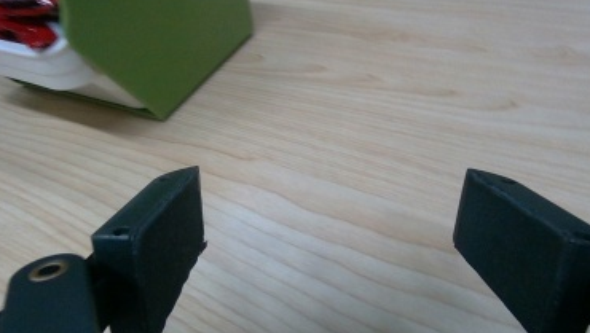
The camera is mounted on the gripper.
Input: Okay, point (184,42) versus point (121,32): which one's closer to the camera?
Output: Point (121,32).
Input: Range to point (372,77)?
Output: 23.0 cm.
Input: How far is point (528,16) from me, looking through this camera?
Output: 27.2 cm.
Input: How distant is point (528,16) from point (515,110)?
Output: 13.0 cm.
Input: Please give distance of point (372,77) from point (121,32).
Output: 14.8 cm.
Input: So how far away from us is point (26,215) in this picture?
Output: 16.9 cm.
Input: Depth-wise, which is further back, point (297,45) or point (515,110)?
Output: Point (297,45).
